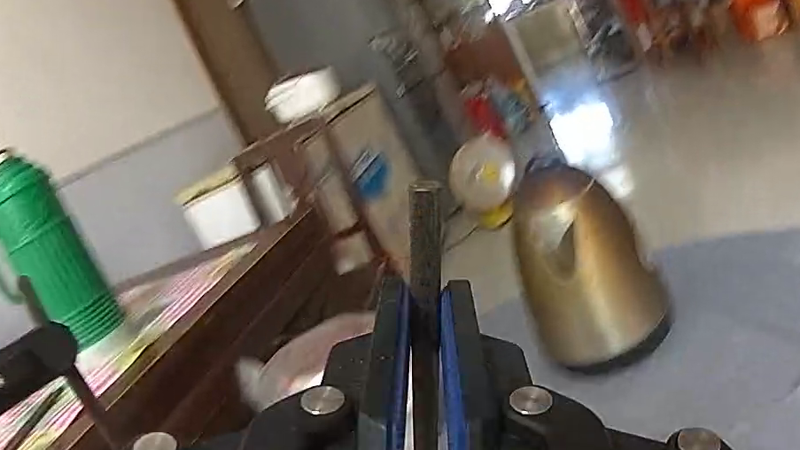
> Check whether the gold kettle near x=588, y=270 measures more than 10 in from side to side.
No.
> At what distance from the camera does the gold kettle near x=588, y=270 appear? Use a full sentence.
The gold kettle near x=588, y=270 lies at roughly 20.3 in from the camera.
